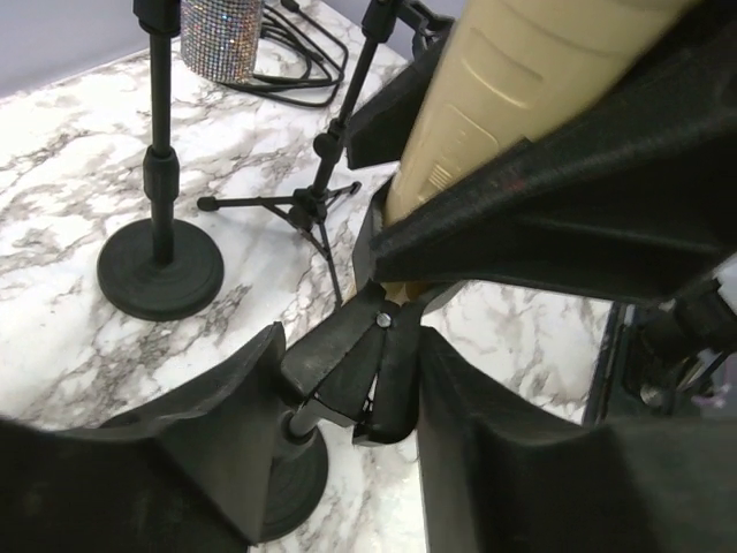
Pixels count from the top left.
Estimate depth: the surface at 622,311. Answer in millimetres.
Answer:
635 mm
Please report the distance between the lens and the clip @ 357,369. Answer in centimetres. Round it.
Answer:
13 cm
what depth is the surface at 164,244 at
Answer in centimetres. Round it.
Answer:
39 cm
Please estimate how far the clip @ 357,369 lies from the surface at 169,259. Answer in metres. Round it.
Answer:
0.34 m
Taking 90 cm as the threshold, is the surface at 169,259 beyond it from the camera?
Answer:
no
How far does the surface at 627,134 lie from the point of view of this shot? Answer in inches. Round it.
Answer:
3 in
